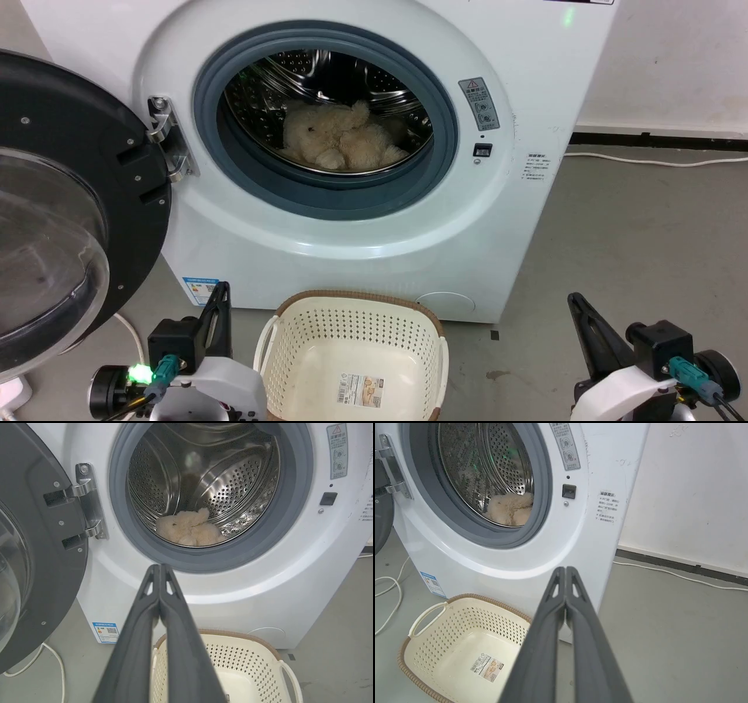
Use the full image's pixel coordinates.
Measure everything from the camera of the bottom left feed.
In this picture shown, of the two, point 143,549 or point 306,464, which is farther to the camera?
point 143,549

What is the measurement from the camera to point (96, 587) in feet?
1.414

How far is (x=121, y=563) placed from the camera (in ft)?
1.352

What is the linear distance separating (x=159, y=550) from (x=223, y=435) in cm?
44.5

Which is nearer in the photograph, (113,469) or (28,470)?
(28,470)

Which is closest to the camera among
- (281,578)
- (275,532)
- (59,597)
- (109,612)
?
(59,597)

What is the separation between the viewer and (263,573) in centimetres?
43.8

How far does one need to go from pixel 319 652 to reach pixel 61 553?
2.520 feet

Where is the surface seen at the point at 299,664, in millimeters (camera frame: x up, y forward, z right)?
(-305, 599, 337)

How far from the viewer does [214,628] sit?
1.730 feet

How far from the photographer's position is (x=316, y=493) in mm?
335

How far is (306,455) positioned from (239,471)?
39.7 centimetres

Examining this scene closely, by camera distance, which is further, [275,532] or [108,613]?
[108,613]

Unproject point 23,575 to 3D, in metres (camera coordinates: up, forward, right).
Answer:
(-0.019, 0.259, -0.247)

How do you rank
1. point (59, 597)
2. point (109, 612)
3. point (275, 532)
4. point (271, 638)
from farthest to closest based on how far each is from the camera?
point (271, 638)
point (109, 612)
point (275, 532)
point (59, 597)

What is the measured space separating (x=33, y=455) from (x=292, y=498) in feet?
1.291

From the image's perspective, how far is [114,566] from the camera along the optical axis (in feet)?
1.342

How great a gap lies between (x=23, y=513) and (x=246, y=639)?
1.718 ft

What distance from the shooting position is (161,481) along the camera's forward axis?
660mm

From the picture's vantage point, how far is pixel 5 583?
195 mm

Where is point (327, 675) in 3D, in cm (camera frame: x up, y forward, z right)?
(-32.3, 57.7, 40.4)

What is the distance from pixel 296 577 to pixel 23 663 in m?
0.812

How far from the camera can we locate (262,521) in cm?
41.7
